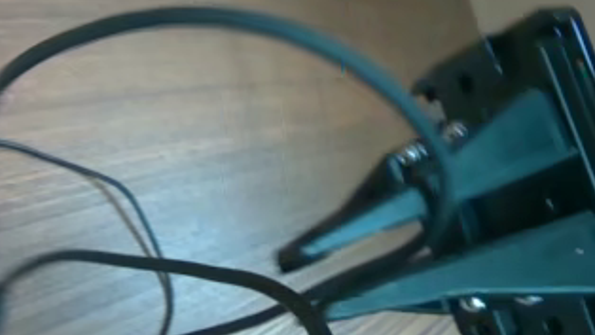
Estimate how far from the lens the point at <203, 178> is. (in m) about 0.481 m
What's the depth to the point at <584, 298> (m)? about 0.179 m
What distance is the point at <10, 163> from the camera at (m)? about 0.375 m
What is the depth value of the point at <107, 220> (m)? about 0.413 m
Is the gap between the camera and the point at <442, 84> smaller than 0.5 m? yes
